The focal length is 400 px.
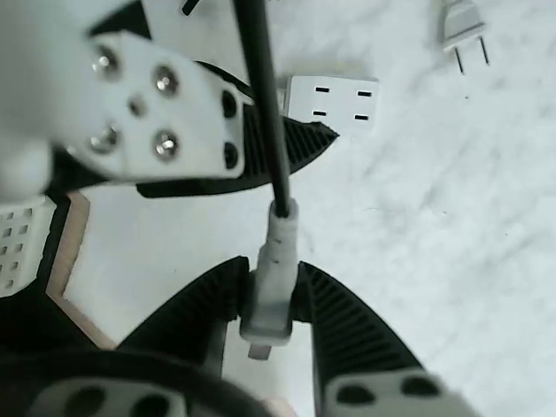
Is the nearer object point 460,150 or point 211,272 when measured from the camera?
point 211,272

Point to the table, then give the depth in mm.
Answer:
(491, 218), 232 mm

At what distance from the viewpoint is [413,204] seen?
0.230 metres

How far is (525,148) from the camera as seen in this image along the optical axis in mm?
222

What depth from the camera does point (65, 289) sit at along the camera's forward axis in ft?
0.806

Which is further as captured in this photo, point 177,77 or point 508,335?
point 508,335

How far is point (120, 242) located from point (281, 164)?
0.168 meters

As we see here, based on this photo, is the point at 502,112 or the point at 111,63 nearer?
the point at 111,63

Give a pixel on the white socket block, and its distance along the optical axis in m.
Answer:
(332, 101), 0.213 m

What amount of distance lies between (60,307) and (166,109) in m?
0.209

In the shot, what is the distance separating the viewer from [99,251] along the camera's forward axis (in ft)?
0.786

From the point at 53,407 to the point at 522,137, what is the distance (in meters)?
0.241

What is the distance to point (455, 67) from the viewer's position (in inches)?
8.34

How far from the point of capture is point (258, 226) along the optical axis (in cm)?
23.9

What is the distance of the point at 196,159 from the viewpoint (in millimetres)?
95

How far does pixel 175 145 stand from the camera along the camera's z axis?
90mm

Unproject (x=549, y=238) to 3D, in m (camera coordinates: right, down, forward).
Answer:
(0.157, 0.017, 0.236)

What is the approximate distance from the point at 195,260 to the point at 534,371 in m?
0.223

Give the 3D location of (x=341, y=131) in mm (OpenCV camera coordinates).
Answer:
(35, -42, 221)

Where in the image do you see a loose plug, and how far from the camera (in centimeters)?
(460,22), 20.2 centimeters
